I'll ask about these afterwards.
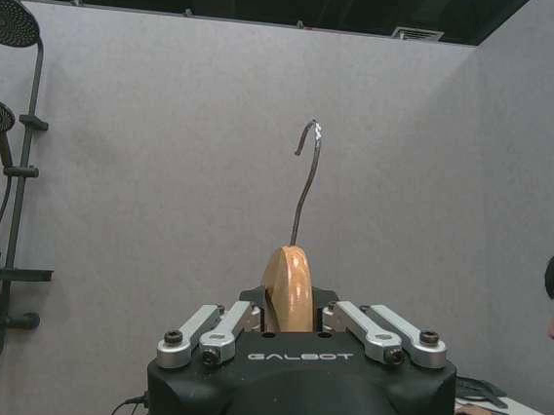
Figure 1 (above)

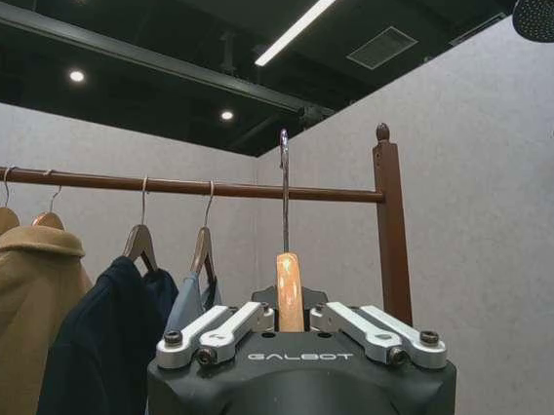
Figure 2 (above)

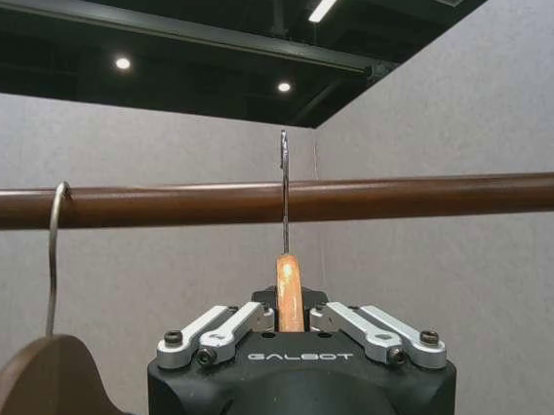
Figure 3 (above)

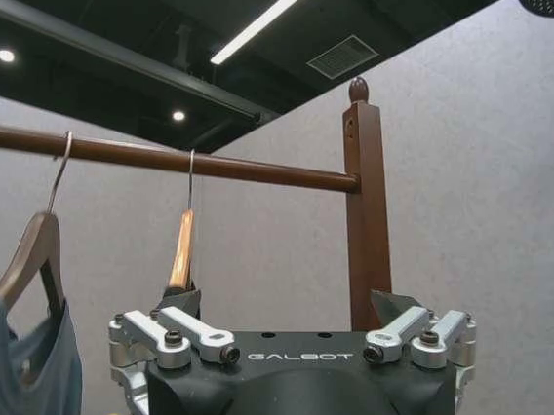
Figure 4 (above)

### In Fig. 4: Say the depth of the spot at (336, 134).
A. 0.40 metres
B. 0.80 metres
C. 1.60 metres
C.

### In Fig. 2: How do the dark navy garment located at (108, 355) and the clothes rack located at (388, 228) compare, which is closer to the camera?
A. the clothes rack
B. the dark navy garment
B.

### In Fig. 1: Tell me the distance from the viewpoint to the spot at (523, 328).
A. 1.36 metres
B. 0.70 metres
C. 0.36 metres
A.

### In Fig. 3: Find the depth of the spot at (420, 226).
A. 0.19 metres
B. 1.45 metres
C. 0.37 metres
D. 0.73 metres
B.

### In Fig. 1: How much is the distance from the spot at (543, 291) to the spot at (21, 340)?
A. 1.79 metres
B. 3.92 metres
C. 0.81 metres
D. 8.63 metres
A.

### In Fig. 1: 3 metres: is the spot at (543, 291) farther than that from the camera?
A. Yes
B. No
B.

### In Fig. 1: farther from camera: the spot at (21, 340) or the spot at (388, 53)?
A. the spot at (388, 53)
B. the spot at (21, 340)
A.

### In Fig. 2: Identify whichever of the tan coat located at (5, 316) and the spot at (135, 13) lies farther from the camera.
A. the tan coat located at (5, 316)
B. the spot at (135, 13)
B.

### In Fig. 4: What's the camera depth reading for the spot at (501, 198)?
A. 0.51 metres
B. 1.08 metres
B.

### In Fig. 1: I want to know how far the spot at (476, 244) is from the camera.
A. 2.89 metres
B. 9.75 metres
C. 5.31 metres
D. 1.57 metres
D.

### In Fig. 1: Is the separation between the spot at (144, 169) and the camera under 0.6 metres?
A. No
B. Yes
A.

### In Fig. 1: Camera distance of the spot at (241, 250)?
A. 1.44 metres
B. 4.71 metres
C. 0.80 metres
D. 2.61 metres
A.

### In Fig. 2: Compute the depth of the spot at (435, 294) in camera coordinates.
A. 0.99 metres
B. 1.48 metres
B.

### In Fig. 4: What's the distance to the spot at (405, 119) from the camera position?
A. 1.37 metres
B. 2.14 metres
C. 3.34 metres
A.

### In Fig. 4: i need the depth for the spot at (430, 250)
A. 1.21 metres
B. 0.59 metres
A.

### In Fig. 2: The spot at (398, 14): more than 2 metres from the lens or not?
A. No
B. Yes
B.

